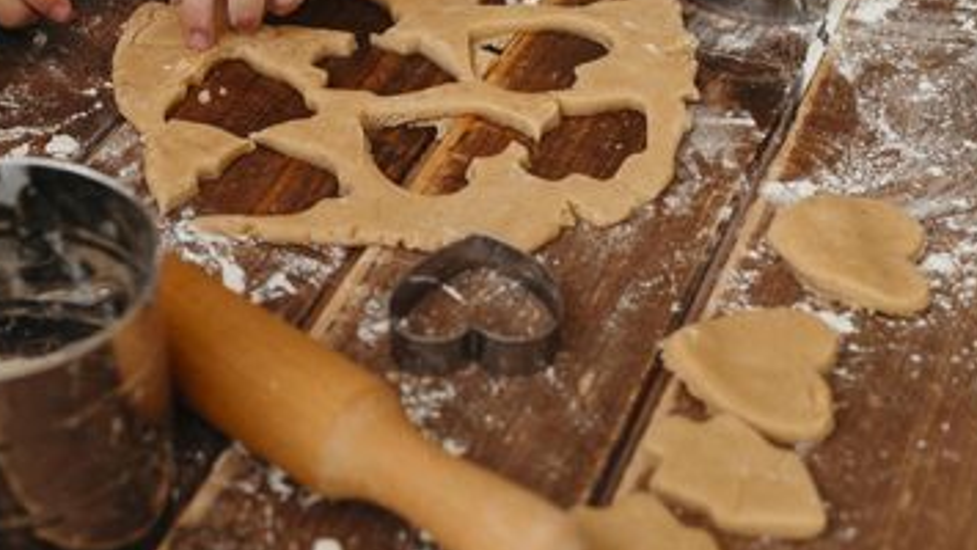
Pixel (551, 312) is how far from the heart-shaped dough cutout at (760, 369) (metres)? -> ~0.079 metres
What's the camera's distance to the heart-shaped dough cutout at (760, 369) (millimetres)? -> ~979 millimetres
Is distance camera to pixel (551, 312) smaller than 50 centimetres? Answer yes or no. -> no
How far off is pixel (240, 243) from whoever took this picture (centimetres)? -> ~105.7 centimetres
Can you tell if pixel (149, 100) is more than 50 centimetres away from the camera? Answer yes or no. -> yes
